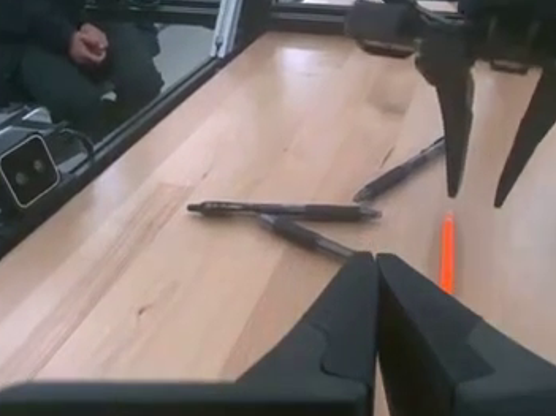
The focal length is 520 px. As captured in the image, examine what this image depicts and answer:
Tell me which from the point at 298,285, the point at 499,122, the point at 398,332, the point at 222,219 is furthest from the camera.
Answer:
the point at 499,122

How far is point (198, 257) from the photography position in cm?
35.4

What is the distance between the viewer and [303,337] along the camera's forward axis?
0.220 feet

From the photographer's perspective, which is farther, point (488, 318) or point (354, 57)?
point (354, 57)

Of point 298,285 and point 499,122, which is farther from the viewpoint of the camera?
point 499,122

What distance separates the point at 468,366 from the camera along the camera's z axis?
0.195ft

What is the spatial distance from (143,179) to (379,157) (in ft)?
0.655

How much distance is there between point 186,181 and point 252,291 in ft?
0.474

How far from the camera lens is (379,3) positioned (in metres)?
0.282

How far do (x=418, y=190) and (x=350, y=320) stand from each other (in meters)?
0.338

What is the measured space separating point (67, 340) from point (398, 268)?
26.5 centimetres

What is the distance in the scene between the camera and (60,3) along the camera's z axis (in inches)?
57.82

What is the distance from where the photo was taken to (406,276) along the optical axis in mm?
88

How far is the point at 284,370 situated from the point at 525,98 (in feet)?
1.729

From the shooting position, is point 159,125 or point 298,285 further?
point 159,125

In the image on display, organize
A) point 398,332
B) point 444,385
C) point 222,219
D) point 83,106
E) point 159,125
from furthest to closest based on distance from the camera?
point 83,106 → point 159,125 → point 222,219 → point 398,332 → point 444,385

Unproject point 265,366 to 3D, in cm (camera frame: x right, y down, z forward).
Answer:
(-0.1, 1.9, 6.1)

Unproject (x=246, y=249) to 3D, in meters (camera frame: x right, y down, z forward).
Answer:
(-0.021, 0.028, 0.357)

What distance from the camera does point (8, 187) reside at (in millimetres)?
382

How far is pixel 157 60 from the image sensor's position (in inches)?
64.56

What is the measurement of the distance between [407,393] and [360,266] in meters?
0.024

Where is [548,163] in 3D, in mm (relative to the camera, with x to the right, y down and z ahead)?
(227, -37, 408)

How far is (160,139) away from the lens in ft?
1.622
